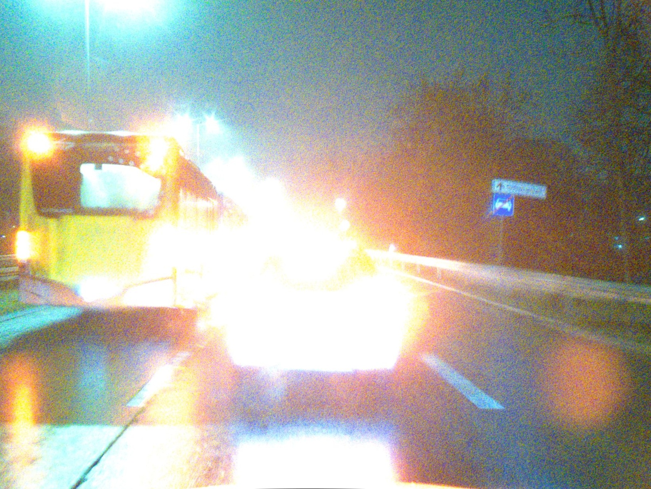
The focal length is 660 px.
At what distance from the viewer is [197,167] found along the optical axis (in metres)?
13.9

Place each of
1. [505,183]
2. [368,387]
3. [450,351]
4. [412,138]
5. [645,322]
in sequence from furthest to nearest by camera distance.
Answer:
[412,138], [505,183], [645,322], [450,351], [368,387]

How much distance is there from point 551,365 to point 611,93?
2017 cm

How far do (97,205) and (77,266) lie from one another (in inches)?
38.0

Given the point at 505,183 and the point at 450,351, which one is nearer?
the point at 450,351

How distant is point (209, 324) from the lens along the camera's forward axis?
38.5ft

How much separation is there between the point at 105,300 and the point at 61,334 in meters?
0.85

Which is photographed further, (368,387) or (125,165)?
(125,165)

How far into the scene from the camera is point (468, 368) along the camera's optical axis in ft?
26.6

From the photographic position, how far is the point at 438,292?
1941cm

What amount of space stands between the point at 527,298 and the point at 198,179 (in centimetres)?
944

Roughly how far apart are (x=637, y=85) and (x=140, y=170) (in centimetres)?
2591

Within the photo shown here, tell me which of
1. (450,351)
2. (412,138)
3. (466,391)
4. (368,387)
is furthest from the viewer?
(412,138)

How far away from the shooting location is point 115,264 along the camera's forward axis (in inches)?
405

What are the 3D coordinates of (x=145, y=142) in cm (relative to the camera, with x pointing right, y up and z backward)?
(-286, 155, -1039)

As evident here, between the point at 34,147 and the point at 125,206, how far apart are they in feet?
5.70

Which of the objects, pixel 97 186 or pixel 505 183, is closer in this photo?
pixel 97 186

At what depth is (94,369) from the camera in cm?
1031

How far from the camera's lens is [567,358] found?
352 inches

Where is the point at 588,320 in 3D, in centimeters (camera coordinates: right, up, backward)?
(515, -141, -1304)

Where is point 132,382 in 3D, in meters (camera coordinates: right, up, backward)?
(-3.04, -2.07, -10.28)

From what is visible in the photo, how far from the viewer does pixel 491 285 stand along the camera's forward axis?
75.4ft

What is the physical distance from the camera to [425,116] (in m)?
33.9
